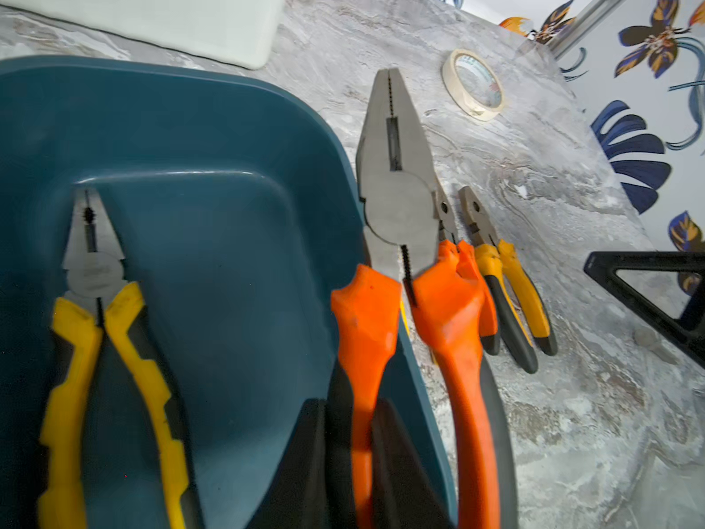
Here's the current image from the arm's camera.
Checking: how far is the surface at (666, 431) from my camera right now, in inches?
12.9 inches.
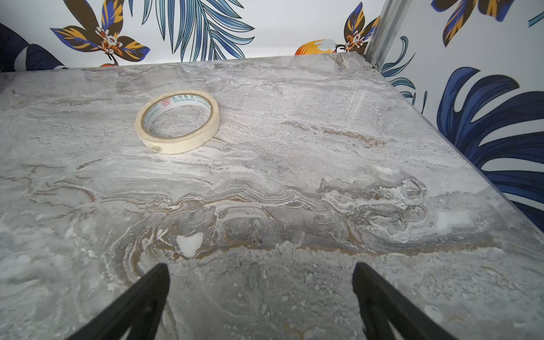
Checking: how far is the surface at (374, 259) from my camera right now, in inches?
5.8 inches.
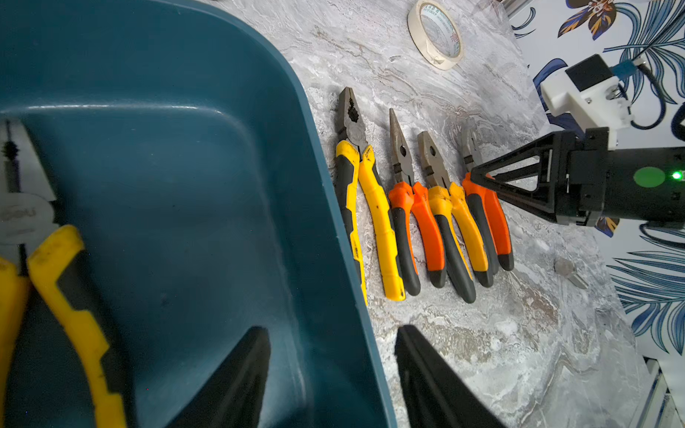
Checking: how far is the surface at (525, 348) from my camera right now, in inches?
11.3 inches.
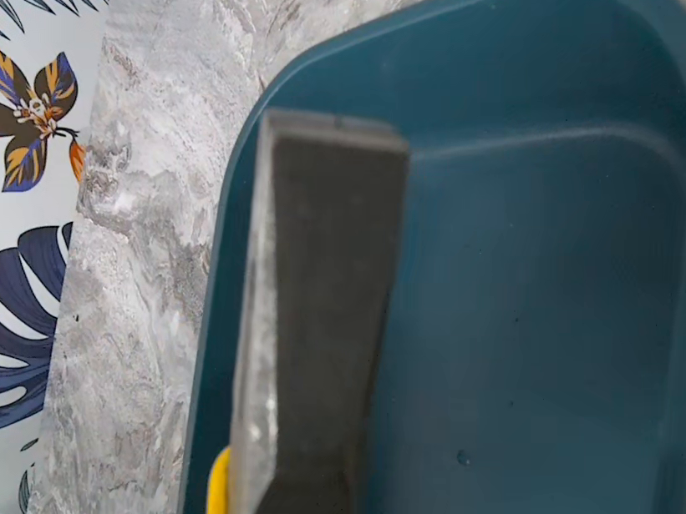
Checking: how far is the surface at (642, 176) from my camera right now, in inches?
6.8 inches.
